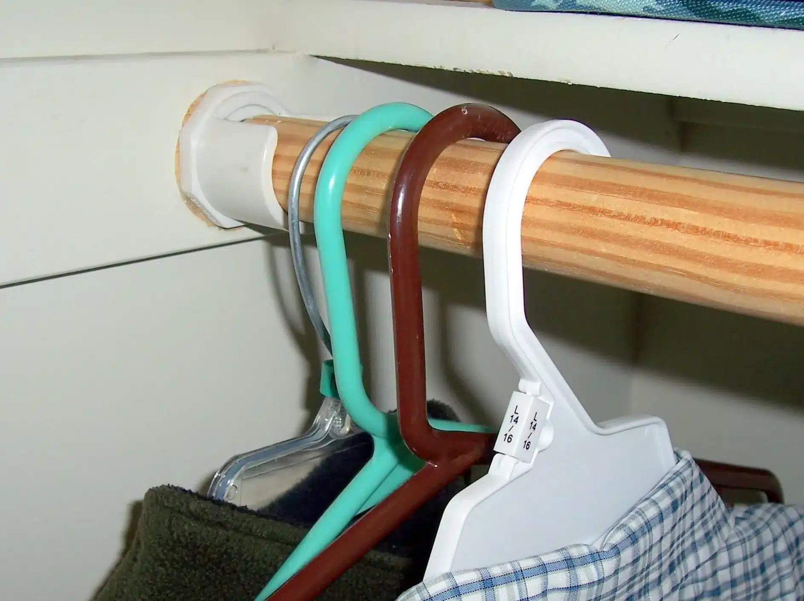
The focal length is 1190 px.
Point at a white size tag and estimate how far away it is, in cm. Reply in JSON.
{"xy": [522, 426], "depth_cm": 35.4}
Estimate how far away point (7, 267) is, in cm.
42.9
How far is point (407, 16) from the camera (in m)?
0.464
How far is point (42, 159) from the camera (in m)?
0.428
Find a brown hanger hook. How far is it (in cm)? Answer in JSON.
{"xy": [410, 272], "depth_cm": 35.9}
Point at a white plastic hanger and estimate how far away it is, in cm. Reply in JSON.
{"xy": [543, 413], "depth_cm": 35.8}
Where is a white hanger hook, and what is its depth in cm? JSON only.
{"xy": [510, 243], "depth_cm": 34.4}
